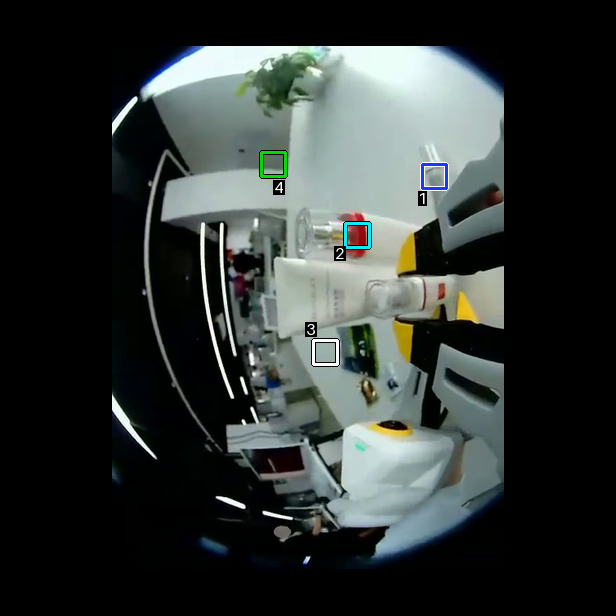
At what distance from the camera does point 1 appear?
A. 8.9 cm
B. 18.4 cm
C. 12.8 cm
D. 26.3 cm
C
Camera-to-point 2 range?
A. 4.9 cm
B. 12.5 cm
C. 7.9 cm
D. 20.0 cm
B
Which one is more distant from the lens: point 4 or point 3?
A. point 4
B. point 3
A
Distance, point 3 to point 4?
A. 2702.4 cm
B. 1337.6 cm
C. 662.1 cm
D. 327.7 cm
D
